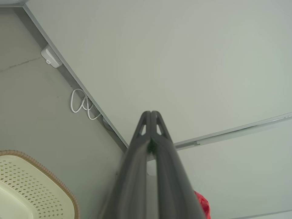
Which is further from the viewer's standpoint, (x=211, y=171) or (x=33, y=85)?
(x=211, y=171)

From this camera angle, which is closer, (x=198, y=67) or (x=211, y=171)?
(x=198, y=67)

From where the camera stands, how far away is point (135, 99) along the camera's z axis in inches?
30.59

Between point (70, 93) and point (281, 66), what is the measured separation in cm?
100.3

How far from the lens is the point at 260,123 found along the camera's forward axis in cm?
76.7

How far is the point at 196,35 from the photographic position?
22.66 inches

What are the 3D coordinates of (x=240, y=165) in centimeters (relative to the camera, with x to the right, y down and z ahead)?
(65.4, 38.7, 98.1)

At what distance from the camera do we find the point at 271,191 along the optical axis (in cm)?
111.6

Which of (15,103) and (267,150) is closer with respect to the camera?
(15,103)

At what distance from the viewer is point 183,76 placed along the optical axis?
2.225ft

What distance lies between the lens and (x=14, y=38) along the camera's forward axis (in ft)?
1.914

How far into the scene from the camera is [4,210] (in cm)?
40.1

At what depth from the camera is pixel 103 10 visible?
56.2 cm

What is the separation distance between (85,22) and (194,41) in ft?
1.475

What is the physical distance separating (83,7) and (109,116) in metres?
0.526

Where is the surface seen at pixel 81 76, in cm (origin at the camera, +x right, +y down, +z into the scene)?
(-31.2, -15.9, 73.6)

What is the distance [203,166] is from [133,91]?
734 mm

